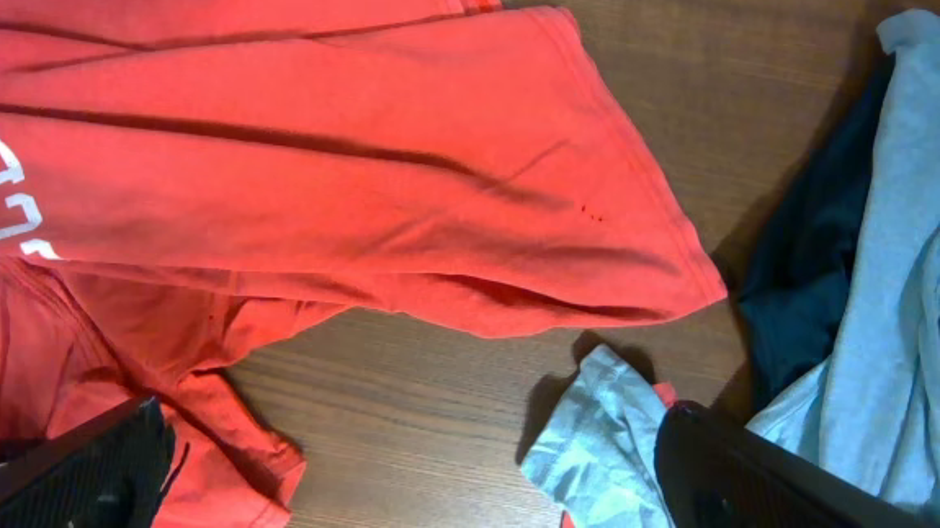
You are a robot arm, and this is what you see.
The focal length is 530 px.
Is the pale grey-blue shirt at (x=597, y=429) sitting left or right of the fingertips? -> Right.
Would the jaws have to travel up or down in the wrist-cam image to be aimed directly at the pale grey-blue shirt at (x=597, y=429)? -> Down.
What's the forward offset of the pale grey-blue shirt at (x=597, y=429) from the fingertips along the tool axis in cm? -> 17.2 cm.
